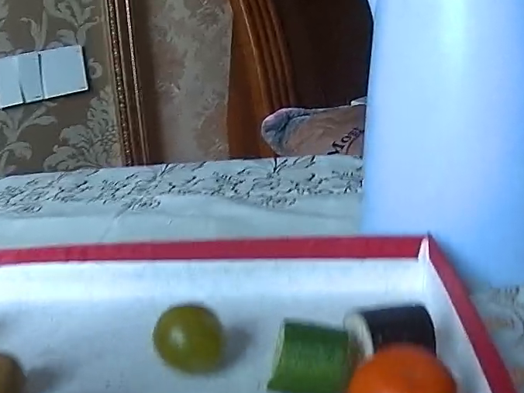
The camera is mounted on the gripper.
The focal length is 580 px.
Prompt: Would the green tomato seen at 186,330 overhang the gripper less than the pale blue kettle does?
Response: yes

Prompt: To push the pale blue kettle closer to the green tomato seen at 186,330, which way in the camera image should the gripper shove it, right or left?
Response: left

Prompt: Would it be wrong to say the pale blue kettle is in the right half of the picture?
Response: no

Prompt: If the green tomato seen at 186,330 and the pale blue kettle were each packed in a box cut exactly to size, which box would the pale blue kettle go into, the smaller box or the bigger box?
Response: the bigger box

